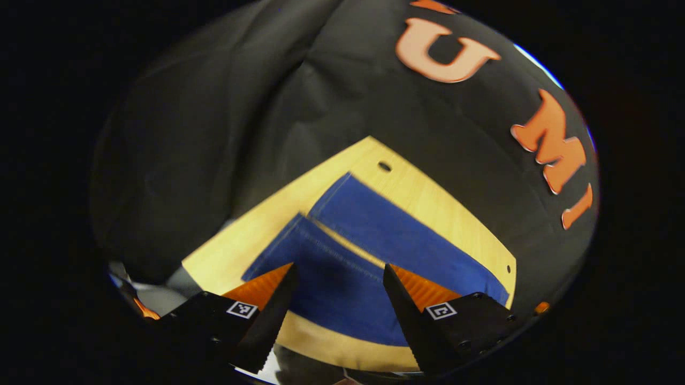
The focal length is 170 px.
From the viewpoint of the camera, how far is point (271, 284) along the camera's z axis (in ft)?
0.34

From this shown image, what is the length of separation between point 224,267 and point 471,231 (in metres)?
0.79

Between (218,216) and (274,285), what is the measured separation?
3.221 ft

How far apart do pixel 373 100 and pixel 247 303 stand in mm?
694

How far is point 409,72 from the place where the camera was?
1.259ft

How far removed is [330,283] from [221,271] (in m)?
0.21

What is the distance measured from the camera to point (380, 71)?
0.43 meters

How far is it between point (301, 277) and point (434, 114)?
2.076 ft

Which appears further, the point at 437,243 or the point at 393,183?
the point at 393,183

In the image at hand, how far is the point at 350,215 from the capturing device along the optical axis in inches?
15.87

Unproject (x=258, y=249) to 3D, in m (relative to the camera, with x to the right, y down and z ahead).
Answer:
(-0.157, 0.114, 0.280)

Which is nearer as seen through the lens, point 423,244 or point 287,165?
point 423,244

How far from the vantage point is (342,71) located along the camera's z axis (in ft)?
1.61

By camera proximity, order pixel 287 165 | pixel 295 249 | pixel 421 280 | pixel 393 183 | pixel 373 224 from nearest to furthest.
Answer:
pixel 421 280 → pixel 295 249 → pixel 373 224 → pixel 393 183 → pixel 287 165

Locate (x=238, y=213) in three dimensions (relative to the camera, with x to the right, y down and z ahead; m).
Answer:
(-0.685, 0.132, 0.980)

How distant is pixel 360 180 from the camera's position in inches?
19.62

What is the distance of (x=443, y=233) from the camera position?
1.529 feet

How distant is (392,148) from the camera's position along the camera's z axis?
2.172ft

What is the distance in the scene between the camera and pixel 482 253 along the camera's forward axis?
1.552 feet

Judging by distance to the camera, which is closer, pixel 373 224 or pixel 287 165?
pixel 373 224

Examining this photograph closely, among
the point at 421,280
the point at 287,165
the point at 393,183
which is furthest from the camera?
the point at 287,165

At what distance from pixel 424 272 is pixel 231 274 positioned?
42.6cm

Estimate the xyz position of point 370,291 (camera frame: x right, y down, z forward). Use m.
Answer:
(0.057, 0.218, 0.293)
